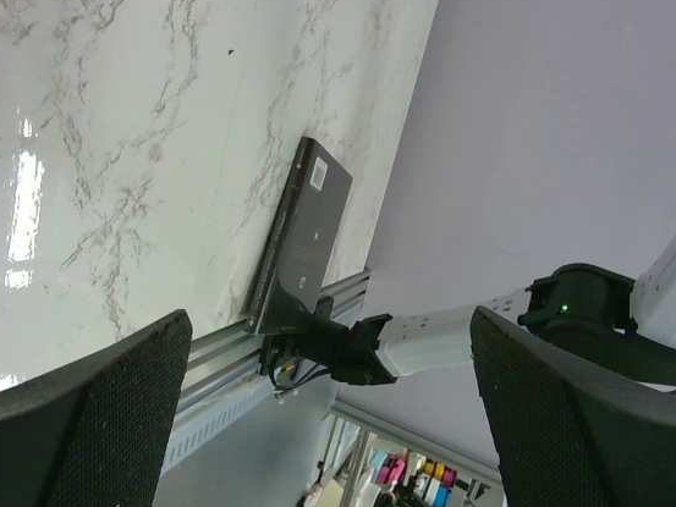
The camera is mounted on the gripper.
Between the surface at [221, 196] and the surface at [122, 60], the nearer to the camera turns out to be the surface at [122, 60].
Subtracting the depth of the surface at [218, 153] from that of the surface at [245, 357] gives 0.165 meters.
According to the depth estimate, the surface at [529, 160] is 0.824 meters from the camera.
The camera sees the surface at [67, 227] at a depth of 0.282 meters.
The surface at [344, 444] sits 1.235 meters from the camera.
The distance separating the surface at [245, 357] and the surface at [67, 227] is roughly 0.311 meters.
